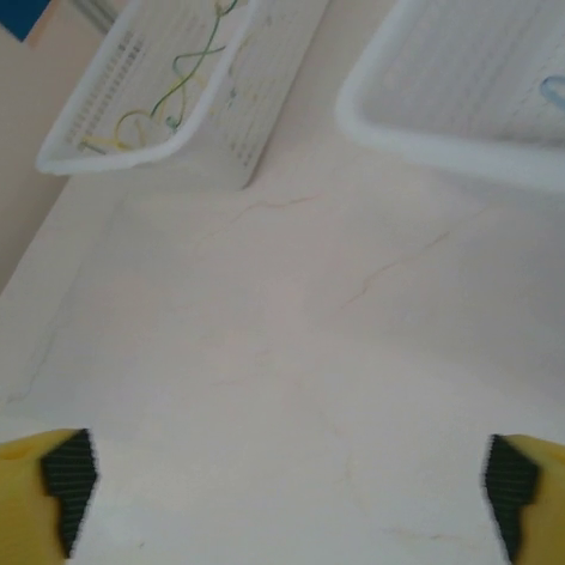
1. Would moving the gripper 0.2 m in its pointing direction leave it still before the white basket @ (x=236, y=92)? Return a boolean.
True
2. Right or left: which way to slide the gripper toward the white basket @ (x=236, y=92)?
I'd say left.
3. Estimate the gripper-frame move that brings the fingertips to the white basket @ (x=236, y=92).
You'd move 0.045 m left, 0.041 m up and 0.356 m forward.
